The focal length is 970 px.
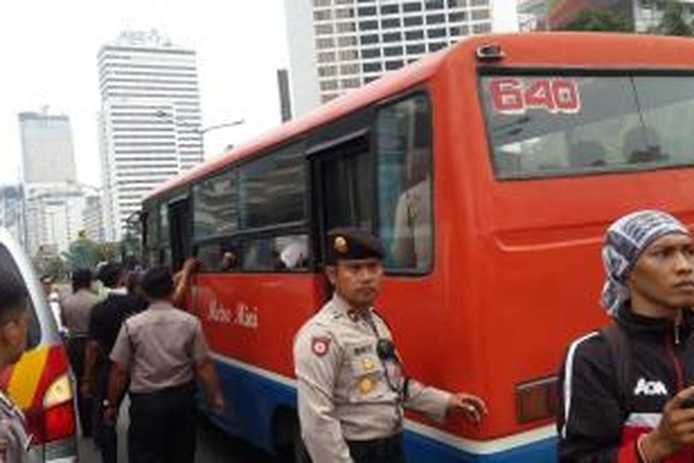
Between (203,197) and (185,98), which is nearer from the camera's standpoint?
(203,197)

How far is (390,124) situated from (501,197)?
0.79 m

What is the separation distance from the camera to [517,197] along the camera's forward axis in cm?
428

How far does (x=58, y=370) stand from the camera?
4645 millimetres

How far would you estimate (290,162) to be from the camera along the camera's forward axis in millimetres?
6047

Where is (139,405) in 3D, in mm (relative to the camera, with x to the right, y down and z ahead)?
(-1303, 1090, 6051)

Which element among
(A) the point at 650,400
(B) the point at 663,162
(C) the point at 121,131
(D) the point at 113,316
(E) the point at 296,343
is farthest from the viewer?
(C) the point at 121,131

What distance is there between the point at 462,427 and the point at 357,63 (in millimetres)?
64423

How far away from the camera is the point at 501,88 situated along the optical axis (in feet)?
14.4

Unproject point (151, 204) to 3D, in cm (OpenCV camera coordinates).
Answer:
(-220, -31, 1083)

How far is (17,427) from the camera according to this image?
2.57 meters

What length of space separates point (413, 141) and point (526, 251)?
78 cm

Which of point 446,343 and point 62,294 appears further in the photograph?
point 62,294

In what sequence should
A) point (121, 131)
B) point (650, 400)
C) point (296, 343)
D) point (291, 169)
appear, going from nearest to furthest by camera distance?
point (650, 400) → point (296, 343) → point (291, 169) → point (121, 131)

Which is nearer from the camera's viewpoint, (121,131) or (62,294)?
(62,294)

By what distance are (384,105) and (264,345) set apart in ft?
8.05

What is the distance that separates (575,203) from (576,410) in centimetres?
214

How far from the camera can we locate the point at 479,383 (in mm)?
4031

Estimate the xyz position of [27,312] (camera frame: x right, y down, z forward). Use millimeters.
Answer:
(-898, 228, 2713)

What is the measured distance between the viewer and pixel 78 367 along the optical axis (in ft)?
29.2

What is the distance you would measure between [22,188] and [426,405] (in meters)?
68.1

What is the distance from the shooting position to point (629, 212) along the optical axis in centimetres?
457

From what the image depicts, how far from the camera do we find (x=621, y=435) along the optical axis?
7.78 ft
